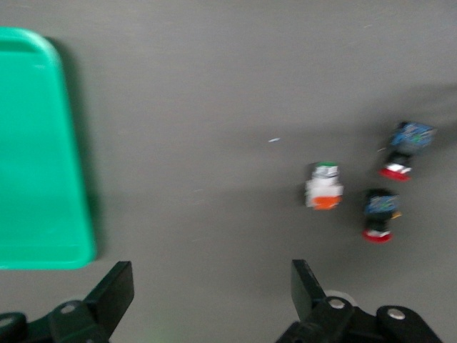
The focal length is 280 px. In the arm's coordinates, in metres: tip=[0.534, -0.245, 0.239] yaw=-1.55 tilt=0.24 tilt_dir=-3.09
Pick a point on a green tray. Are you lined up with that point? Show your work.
Green tray: at (46, 234)
Where the gripper would land: (221, 163)
Error right in the picture ≈ -0.280 m
Error up in the picture ≈ -0.111 m
Picture right, in the arm's axes = (cos(yaw), sin(yaw)) = (cos(-1.55), sin(-1.55)) = (0.021, -1.000)
Picture up, in the arm's axes = (-sin(yaw), cos(yaw)) = (1.000, 0.021)
Move = error right × picture right + error up × picture up = -0.280 × (0.021, -1.000) + (-0.111) × (1.000, 0.021) = (-0.117, 0.278) m
Goal = tip + move = (0.534, -0.245) + (-0.117, 0.278) = (0.417, 0.033) m
Distance to move = √((-0.117)² + 0.278²) = 0.302 m
Lined up (within 0.02 m)? 0.302 ≥ 0.02, so no
